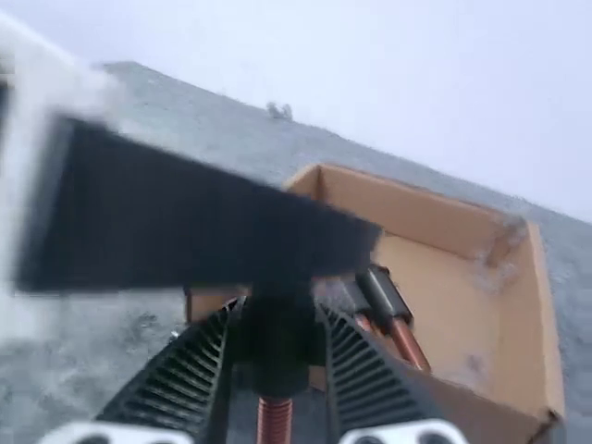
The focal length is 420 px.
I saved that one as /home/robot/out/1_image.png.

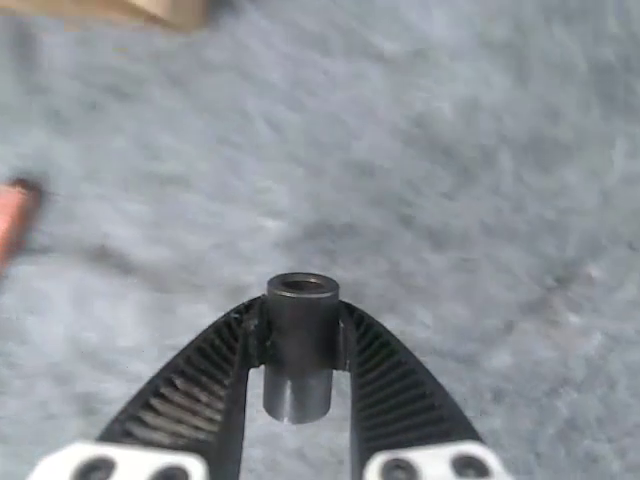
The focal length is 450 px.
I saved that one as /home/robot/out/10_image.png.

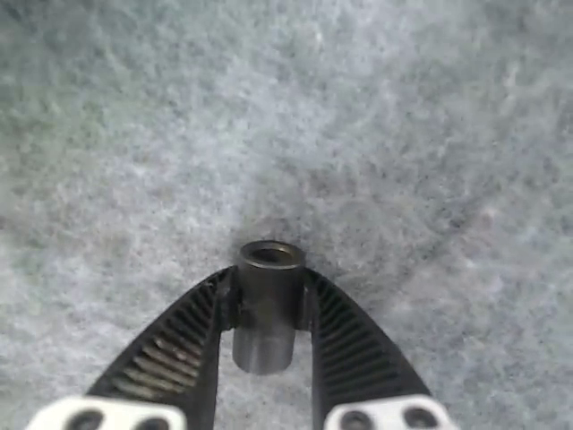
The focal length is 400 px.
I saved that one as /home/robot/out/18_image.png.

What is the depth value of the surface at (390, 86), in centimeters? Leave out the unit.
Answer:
10.4
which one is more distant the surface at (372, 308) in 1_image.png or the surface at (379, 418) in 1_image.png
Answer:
surface at (372, 308) in 1_image.png
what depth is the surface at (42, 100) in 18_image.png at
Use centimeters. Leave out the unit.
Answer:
10.4
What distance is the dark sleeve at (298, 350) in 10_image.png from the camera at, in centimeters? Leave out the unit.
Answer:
11.1
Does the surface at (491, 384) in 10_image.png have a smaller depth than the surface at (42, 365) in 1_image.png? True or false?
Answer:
true
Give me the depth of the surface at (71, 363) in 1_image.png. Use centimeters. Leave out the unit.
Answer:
19.0
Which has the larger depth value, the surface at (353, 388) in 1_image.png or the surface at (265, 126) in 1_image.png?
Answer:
surface at (265, 126) in 1_image.png
